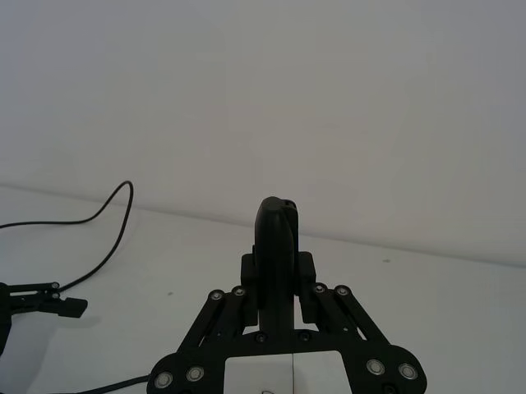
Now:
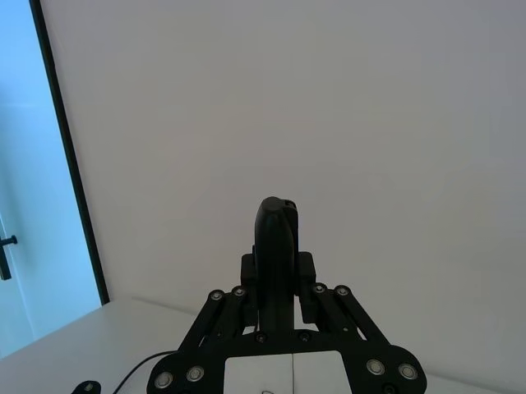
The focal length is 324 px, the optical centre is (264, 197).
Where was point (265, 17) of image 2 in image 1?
out of view
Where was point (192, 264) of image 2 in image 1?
[55, 136]
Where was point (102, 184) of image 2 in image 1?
out of view
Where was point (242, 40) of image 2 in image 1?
out of view
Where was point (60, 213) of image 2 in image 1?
out of view
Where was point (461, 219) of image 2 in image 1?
[332, 85]
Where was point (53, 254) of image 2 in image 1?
out of view
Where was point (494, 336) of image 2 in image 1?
[345, 197]
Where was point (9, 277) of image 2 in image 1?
out of view
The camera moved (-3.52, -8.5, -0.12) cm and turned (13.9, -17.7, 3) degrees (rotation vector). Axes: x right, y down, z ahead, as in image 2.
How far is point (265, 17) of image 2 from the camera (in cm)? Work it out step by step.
Same point in image 1: out of view, so can't triangulate
Depth ≈ 48.1 cm
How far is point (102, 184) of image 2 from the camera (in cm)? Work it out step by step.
Same point in image 1: out of view, so can't triangulate
Depth ≈ 78.7 cm
